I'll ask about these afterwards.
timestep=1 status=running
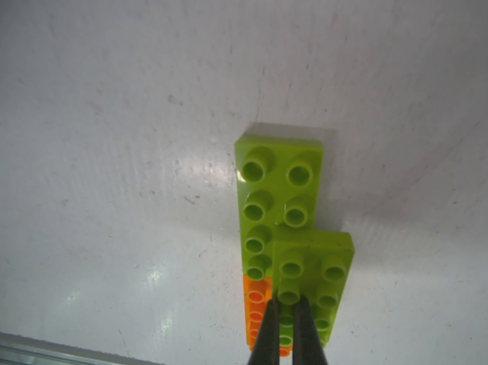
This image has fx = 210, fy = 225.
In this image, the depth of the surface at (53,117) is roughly 85 mm.
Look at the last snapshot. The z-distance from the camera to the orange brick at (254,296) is 103 mm.
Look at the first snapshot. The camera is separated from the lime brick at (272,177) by 77 mm.
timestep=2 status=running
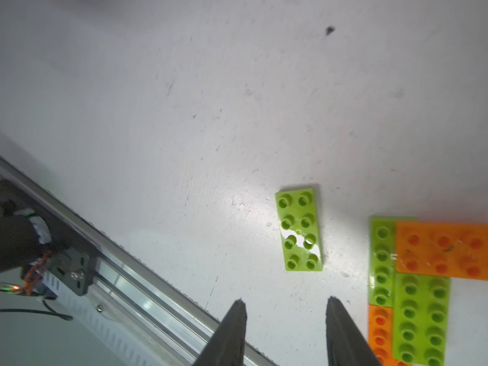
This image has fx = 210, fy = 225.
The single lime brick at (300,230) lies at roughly 160 mm from the camera.
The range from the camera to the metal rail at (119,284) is 257 mm.
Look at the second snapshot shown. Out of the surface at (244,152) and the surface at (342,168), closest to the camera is the surface at (342,168).
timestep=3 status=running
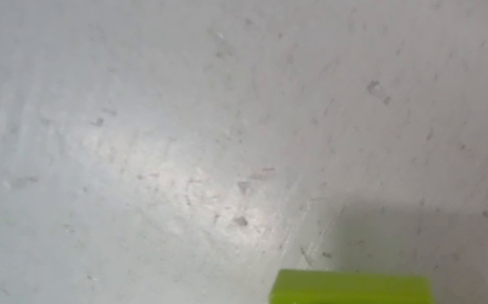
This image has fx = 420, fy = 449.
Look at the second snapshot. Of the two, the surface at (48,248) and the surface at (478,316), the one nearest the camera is the surface at (478,316).
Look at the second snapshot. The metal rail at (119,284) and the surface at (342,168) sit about 276 mm from each other.
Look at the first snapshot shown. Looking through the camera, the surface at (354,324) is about 118 mm away.
